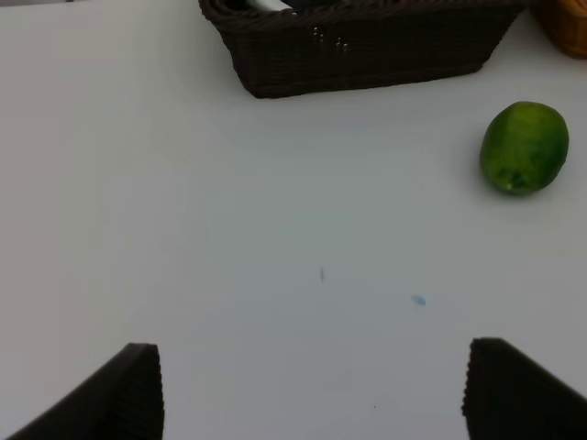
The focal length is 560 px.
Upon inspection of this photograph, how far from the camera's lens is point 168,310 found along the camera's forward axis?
14.06 inches

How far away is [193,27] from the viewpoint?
21.21 inches

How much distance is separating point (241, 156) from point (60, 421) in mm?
361

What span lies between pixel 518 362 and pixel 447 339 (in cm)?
25.1

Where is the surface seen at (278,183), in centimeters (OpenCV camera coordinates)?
(-1.0, -2.5, 41.6)

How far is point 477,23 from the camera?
41.7cm

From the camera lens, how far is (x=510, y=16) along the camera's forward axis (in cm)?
41.2

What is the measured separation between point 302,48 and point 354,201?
0.122 m

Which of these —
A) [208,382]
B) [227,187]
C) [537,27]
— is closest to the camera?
[208,382]

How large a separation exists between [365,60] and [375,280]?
18.1cm

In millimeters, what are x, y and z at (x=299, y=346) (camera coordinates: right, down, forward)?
(4, 79, 339)

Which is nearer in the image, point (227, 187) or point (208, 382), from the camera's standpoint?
point (208, 382)

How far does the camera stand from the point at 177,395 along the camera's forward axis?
324 millimetres

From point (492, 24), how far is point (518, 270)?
0.612ft

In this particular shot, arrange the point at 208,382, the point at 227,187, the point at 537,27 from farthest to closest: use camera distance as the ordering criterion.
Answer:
1. the point at 537,27
2. the point at 227,187
3. the point at 208,382

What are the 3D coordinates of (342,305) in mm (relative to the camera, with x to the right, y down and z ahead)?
(32, 57, 355)

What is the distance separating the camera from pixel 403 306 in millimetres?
353

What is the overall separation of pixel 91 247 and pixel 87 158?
0.086m

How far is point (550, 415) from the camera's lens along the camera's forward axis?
0.281 feet

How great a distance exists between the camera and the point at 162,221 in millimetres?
399

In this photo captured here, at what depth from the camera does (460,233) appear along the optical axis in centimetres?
38.4

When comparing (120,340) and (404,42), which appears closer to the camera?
(120,340)

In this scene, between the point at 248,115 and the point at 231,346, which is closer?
the point at 231,346
